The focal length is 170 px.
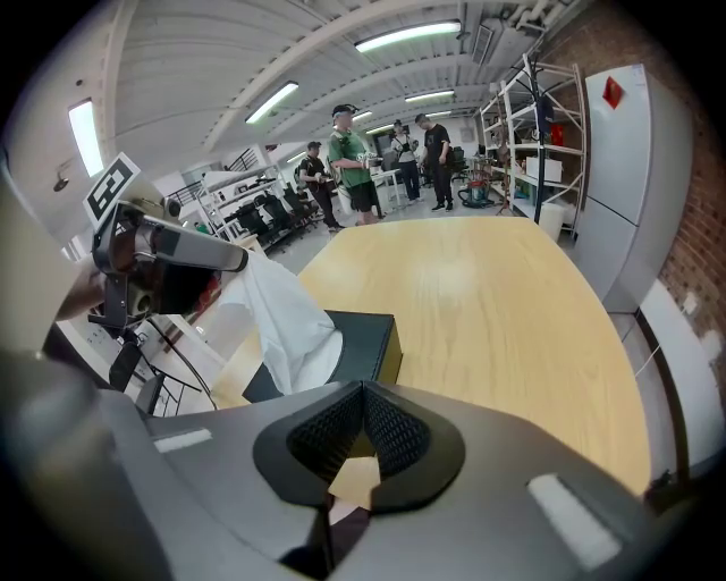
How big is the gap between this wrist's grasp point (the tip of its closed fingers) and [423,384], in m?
0.095

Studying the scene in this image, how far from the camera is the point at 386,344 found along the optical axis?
126mm

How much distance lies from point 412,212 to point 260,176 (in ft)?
12.559

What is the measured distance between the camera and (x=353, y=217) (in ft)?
12.154

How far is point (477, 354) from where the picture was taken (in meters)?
0.161

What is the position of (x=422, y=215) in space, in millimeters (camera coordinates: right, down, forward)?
(1024, -1379, 2681)

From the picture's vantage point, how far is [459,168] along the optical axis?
4.374 m

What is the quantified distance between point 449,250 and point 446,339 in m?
0.209

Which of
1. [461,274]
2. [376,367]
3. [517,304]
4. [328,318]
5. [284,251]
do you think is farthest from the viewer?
[284,251]

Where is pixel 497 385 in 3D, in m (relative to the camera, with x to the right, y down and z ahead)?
(0.133, 0.088, 0.131)

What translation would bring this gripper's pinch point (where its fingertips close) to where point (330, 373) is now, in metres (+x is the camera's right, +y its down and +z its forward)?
(-0.019, 0.010, 0.023)

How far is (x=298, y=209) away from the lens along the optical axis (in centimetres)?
378.6

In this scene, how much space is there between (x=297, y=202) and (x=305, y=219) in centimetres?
47.8

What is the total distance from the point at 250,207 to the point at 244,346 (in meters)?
3.907

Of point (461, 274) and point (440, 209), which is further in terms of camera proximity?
point (440, 209)

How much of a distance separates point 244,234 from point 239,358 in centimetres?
379.8

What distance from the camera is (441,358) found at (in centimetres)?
17.3

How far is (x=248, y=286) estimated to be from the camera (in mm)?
135

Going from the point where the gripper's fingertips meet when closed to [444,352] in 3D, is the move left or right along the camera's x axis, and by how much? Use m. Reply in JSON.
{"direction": "right", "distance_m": 0.098}

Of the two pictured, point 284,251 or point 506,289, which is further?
point 284,251

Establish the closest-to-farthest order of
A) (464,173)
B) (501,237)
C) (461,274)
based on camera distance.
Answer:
(461,274), (501,237), (464,173)

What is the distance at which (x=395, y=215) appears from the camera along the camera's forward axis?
306.2cm

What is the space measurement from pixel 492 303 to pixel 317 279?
33.6 centimetres

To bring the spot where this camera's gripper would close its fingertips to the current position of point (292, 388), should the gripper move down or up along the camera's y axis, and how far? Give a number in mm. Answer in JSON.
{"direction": "down", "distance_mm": 24}

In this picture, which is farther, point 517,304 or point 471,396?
point 517,304

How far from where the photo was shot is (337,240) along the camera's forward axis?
0.524 meters

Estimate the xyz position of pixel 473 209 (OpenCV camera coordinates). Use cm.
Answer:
(183.3, -142.6, 236.2)
